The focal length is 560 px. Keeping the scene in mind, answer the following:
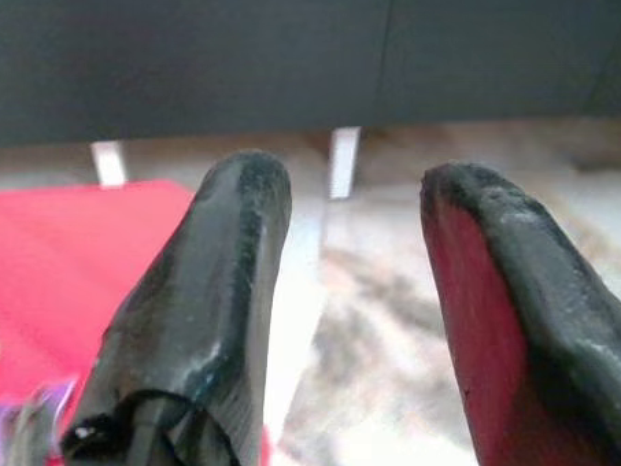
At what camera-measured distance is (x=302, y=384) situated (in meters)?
0.783

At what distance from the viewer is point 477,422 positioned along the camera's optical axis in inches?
3.00

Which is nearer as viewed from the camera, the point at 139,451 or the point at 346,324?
the point at 139,451

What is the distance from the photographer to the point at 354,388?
0.783m

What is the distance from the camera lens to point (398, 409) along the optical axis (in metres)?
0.762

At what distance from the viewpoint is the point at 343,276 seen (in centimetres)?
93.2

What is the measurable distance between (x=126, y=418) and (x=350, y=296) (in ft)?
2.760

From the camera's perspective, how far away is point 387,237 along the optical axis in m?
1.000

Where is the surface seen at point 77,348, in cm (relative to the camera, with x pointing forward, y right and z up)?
(27.9, -11.7, -5.7)

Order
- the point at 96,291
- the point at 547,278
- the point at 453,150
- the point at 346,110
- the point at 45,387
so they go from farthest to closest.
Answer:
the point at 453,150
the point at 346,110
the point at 96,291
the point at 45,387
the point at 547,278

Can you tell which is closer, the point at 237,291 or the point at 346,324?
the point at 237,291

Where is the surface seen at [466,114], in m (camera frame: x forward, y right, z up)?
(0.872, 0.251, 0.193)

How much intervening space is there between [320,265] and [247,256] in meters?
0.884

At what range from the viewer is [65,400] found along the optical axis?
24.8 cm

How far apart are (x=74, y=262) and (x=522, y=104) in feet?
2.520

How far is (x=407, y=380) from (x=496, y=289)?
76.6 cm

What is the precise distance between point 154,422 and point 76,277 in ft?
0.907

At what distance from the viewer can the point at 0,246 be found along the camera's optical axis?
33.3 cm

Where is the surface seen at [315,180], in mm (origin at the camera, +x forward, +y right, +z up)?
(1113, 9, 110)

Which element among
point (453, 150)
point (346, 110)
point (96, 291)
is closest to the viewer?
point (96, 291)

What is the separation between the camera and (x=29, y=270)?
32.0 centimetres

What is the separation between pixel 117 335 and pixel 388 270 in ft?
2.919

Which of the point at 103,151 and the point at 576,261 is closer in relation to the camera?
the point at 576,261
